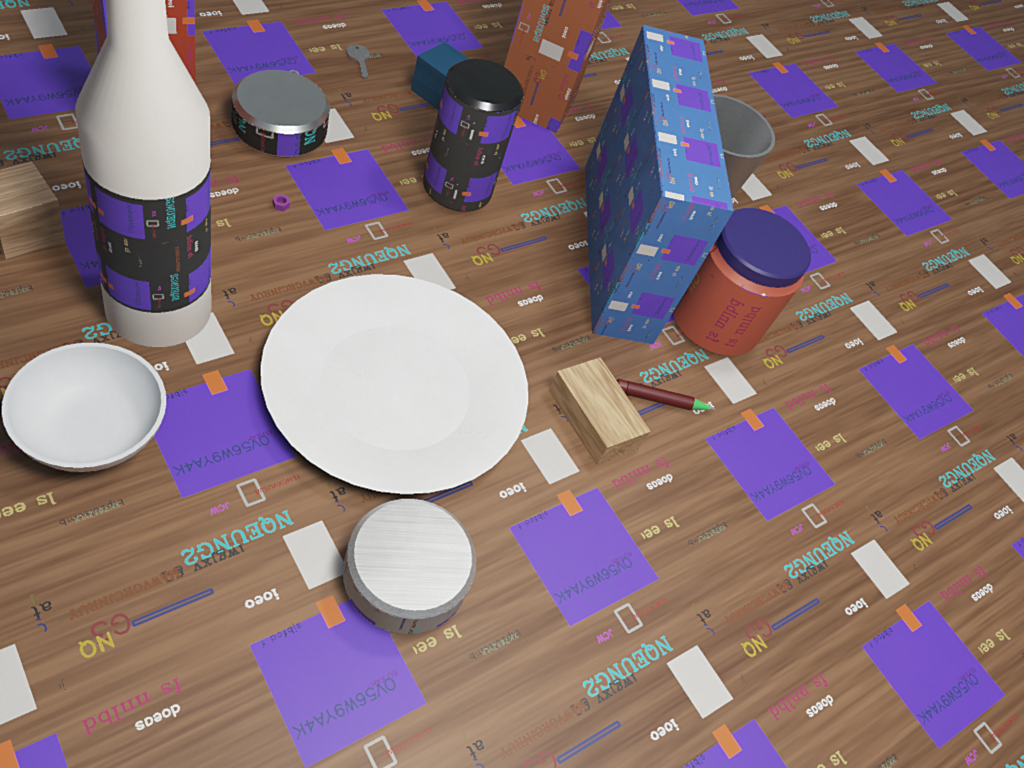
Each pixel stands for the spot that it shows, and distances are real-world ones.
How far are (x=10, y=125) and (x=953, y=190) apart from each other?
975 millimetres

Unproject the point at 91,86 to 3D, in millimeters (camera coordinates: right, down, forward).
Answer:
(-241, -171, 536)

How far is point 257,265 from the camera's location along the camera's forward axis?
2.492 ft

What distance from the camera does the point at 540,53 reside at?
2.943 ft

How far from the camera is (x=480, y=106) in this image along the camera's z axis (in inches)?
29.87

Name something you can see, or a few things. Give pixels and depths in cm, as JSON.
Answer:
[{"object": "can", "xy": [471, 134], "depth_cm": 78.0}]

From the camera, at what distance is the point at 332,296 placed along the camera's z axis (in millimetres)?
740

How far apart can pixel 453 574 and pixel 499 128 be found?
38.0 cm

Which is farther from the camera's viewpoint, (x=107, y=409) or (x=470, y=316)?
(x=470, y=316)

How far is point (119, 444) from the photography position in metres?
0.635

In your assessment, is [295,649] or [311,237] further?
[311,237]

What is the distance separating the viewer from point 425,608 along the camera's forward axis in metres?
0.588

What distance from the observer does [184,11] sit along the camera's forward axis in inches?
27.28

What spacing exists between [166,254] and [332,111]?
12.96 inches

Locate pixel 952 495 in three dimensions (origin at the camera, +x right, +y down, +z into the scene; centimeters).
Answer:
(37.9, 9.6, 80.3)

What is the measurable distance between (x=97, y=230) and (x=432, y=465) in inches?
10.82

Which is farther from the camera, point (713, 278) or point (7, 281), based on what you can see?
point (713, 278)

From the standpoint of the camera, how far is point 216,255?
75.5 cm
